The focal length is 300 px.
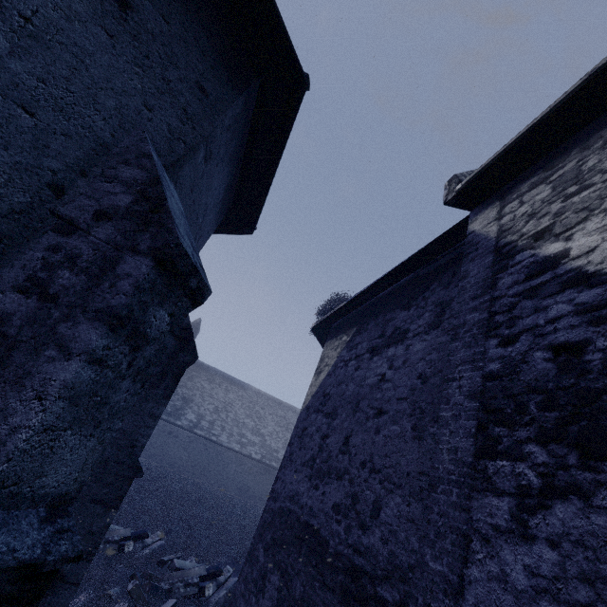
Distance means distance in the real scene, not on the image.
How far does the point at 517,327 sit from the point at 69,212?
3.75m

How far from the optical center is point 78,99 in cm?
249

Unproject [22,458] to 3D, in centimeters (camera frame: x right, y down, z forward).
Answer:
(-143, 79, 154)

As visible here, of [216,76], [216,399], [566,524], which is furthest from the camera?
[216,399]

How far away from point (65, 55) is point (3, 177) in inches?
45.0

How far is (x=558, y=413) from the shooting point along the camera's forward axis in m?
1.99

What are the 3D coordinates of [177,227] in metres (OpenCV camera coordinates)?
(-0.97, -0.59, 2.34)

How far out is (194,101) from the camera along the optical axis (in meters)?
3.38

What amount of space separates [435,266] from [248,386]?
98.9 ft

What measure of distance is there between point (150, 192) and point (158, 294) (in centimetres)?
86

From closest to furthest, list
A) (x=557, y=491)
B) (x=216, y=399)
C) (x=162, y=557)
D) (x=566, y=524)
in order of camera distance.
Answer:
(x=566, y=524), (x=557, y=491), (x=162, y=557), (x=216, y=399)

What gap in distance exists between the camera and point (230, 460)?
24.3 m

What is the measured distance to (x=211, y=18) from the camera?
352 centimetres

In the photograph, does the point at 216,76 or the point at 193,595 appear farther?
the point at 193,595

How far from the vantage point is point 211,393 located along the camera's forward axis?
2884cm

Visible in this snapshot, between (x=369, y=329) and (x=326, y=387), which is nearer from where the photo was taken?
(x=369, y=329)

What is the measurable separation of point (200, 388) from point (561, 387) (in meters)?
29.8

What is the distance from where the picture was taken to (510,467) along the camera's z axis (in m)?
2.09

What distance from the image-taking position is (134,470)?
177 inches

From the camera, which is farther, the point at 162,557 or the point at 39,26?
the point at 162,557

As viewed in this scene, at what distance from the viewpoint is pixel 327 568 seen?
14.2 ft

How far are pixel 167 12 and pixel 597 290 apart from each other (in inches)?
181

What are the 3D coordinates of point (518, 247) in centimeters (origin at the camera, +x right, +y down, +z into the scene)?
(217, -57, 307)
